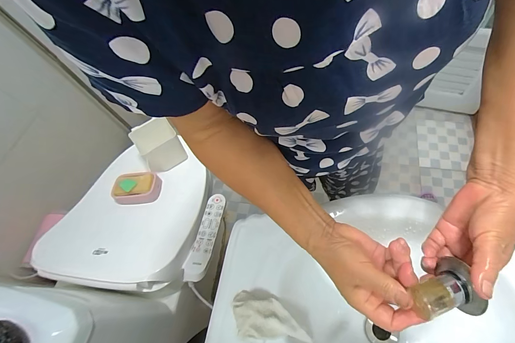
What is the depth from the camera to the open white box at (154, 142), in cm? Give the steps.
Edges: (145, 122), (172, 169)
Real size across the line of sight ≈ 16.6 cm
Size in the image = √((172 - 145)² + (169 - 122)²) = 54 px
Focal length ≈ 260 px
Distance from the camera = focal length · real size / size in the image = 260 · 16.6 / 54 = 79.9 cm
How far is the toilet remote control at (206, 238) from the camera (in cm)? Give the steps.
Edges: (222, 195), (189, 282)
Real size across the line of sight ≈ 26.4 cm
Size in the image = √((222 - 189)² + (282 - 195)²) = 93 px
Distance from the camera = focal length · real size / size in the image = 260 · 26.4 / 93 = 73.8 cm
